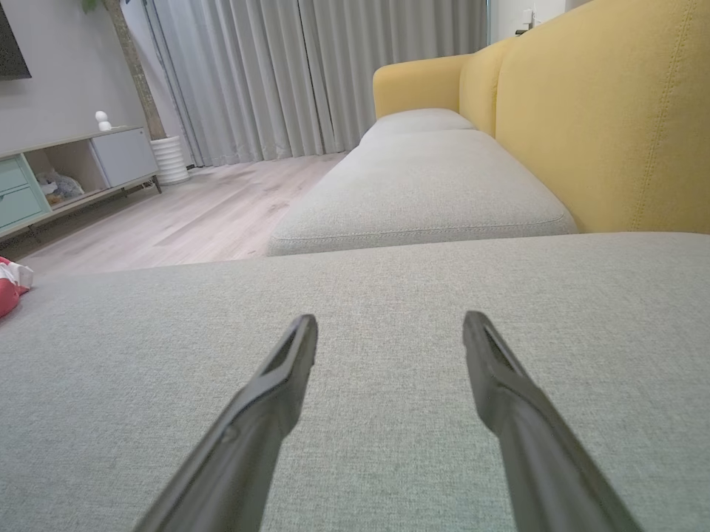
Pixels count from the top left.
- Are the camera and the point at column 343, row 275 separated by more than 0.16m? Reply YES or NO.
= YES.
- Find out if the point at column 271, row 94 is farther than 2.2m from the camera
Reply YES or NO.
= YES.
- what depth is the point at column 138, row 35 at
(Unit: m)
= 3.41
- Between the point at column 707, row 32 and the point at column 65, row 216, what's closest to the camera?
= point at column 707, row 32
